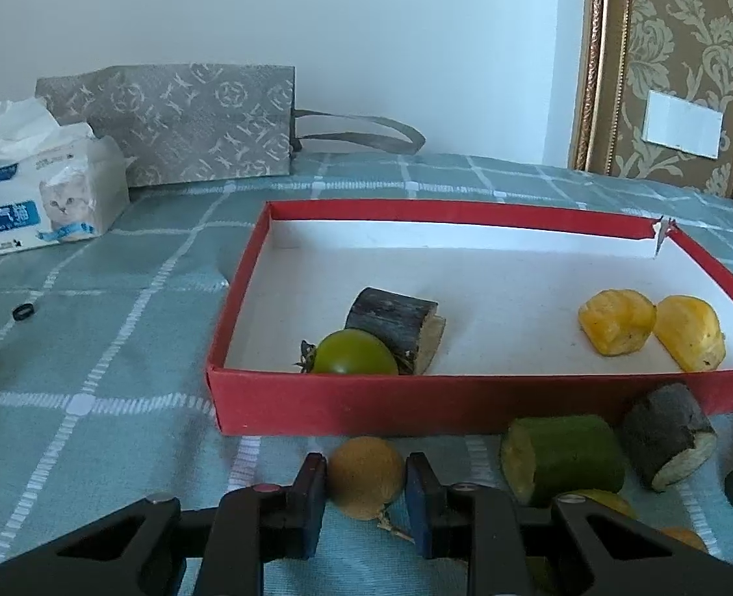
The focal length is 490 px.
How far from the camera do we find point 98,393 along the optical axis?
0.671 feet

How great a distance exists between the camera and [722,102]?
0.654 metres

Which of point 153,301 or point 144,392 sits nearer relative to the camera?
point 144,392

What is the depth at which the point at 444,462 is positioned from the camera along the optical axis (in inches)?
7.09

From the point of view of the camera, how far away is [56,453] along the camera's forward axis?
0.170m

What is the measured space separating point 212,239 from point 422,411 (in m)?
0.243

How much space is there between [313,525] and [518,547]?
0.050 metres

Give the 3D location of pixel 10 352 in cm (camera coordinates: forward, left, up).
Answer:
(22.8, 20.9, -2.6)

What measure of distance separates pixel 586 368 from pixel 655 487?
83 millimetres

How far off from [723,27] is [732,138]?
213 millimetres

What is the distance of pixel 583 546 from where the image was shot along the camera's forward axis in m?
0.069

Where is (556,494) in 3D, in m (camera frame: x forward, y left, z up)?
(0.142, -0.063, -0.063)

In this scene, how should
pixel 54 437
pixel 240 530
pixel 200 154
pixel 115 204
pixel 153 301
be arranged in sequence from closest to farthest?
1. pixel 240 530
2. pixel 54 437
3. pixel 153 301
4. pixel 115 204
5. pixel 200 154

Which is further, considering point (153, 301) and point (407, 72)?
point (407, 72)

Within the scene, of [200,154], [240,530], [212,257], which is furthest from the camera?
[200,154]

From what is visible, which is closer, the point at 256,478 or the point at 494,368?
the point at 256,478

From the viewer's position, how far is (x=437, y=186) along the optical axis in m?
0.484

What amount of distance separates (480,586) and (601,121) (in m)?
0.782

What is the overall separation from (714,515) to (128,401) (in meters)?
0.265

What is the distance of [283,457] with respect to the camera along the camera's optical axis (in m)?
0.179

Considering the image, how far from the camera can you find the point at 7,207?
332 mm

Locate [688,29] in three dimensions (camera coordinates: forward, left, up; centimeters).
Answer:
(59.7, -53.8, 47.4)

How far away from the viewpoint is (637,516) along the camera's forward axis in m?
0.153
